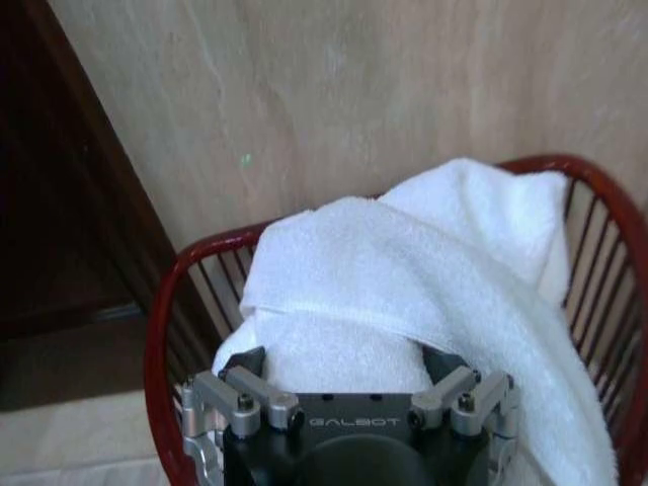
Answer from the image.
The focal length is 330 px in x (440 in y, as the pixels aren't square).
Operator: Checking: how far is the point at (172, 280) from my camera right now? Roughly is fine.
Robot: 12 in
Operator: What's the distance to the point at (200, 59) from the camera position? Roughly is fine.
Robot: 10 in
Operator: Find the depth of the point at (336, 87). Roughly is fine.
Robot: 11 in
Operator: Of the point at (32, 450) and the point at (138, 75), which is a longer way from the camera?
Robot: The point at (32, 450)
